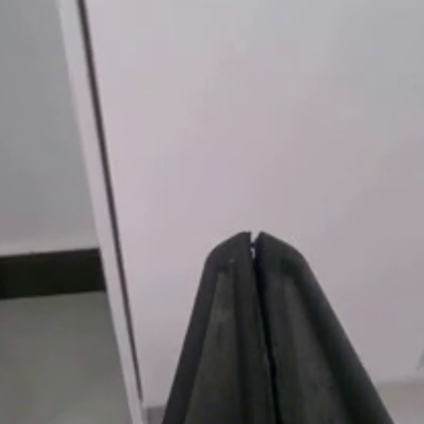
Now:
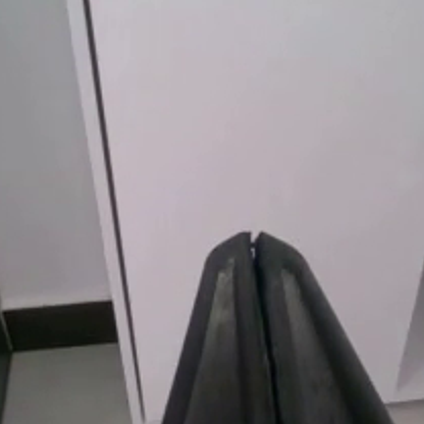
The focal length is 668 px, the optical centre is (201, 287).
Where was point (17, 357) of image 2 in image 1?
[2, 306]
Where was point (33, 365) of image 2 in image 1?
[21, 315]
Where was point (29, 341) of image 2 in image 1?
[15, 288]
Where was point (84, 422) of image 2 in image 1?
[76, 381]
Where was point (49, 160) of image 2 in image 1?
[33, 93]
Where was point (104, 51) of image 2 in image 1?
out of view
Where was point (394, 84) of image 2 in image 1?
out of view
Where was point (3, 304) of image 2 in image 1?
out of view
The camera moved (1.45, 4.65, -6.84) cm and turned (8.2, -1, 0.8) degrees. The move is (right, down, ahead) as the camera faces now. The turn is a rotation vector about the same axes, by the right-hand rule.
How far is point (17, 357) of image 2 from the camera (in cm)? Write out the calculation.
Match in image 1: (2, 306)
Lens distortion: small
With the camera's turn undone = (2, 306) rotated by (-8.2, 1, -0.8) degrees = (13, 405)
Parallax in y = 405 - 357 = 48 px
Pixels from centre = 405 - 287 = 118 px
Depth = (focal length * move down - pixels from centre * move ahead) / parallax = (668 * 4.65 - 118 * (-6.84)) / 48 = (3106.2 - (-807.12)) / 48 = 3913.32 / 48 = 81.5 cm
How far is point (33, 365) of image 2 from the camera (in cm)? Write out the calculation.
Match in image 1: (21, 315)
Lens distortion: small
With the camera's turn undone = (21, 315) rotated by (-8.2, 1, -0.8) degrees = (32, 414)
Parallax in y = 414 - 365 = 49 px
Pixels from centre = 414 - 287 = 127 px
Depth = (focal length * move down - pixels from centre * move ahead) / parallax = (668 * 4.65 - 127 * (-6.84)) / 49 = (3106.2 - (-868.68)) / 49 = 3974.88 / 49 = 81.1 cm
